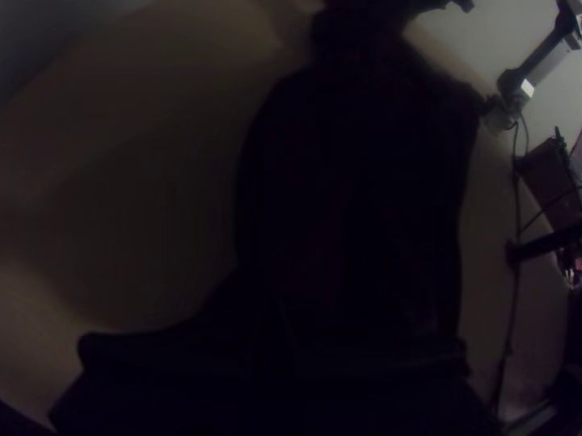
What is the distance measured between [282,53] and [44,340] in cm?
43.6

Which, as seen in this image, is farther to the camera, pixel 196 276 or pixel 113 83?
pixel 113 83

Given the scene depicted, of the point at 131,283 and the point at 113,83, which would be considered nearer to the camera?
the point at 131,283

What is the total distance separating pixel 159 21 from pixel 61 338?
1.413ft

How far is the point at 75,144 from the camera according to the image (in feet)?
0.695

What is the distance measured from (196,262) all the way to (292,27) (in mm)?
405

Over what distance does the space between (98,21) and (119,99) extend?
226 millimetres

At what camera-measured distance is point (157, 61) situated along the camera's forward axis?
0.279 metres

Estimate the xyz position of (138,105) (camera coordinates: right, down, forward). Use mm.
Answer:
(-161, -123, 250)

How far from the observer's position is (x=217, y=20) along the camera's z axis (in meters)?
0.343

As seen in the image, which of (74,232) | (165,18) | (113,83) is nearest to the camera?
(74,232)

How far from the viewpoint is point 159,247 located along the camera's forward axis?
209 mm

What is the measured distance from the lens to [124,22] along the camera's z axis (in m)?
0.293

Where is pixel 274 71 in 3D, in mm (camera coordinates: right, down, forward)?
(-19, -189, 325)

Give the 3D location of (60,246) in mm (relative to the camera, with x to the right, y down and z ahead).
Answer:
(-197, 24, 178)

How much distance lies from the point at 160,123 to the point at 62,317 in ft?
0.681

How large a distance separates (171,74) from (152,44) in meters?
0.081

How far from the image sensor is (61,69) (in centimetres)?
23.4

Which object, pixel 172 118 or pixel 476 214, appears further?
pixel 476 214

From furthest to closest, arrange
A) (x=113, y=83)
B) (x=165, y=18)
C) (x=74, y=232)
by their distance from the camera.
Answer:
(x=165, y=18) → (x=113, y=83) → (x=74, y=232)

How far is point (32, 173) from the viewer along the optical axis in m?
0.186

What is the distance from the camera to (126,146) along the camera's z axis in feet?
0.753

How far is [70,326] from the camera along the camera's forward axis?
0.159 metres
